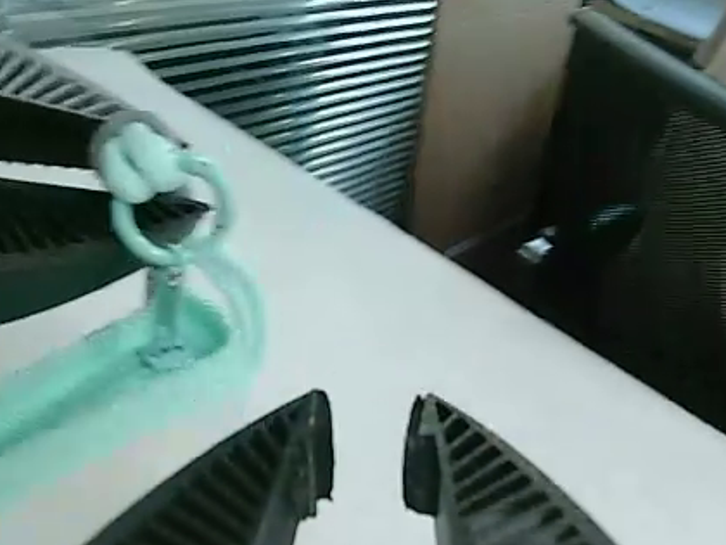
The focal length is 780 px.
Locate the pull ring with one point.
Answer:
(135, 236)

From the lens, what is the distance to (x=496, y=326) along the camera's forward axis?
57.4 centimetres

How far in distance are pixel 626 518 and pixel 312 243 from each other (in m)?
0.288

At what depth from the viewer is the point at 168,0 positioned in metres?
0.852

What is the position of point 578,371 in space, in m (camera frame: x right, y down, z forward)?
(0.152, 0.070, 0.556)

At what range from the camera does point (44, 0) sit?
740 mm

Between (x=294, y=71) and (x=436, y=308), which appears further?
(x=294, y=71)

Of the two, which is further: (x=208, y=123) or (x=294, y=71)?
(x=294, y=71)

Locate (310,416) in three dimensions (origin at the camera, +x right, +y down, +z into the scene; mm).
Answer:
(-8, 23, 124)

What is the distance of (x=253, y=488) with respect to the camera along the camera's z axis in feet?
0.342

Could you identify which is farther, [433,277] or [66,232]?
[433,277]

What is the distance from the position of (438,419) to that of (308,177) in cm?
55.1

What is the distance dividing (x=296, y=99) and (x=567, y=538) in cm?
102.2

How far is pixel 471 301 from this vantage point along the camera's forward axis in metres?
0.589

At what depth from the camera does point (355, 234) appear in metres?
0.621

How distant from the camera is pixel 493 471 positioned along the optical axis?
114mm

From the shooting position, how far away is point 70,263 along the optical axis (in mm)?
158

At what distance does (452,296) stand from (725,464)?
213 millimetres
